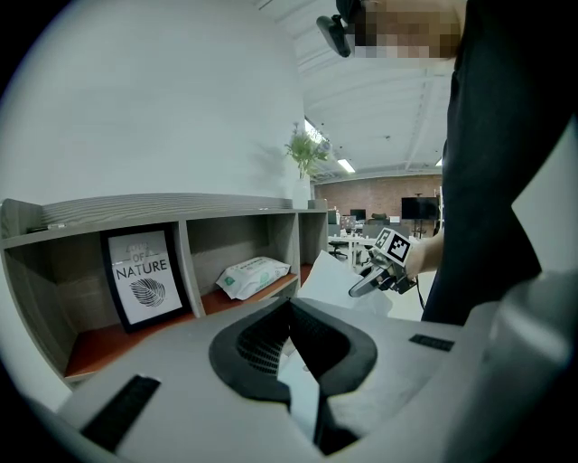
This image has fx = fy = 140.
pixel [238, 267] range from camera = 0.377 m
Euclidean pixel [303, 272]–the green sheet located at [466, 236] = can't see any green sheet
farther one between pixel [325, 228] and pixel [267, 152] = pixel [325, 228]
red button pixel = red button not found
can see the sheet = true
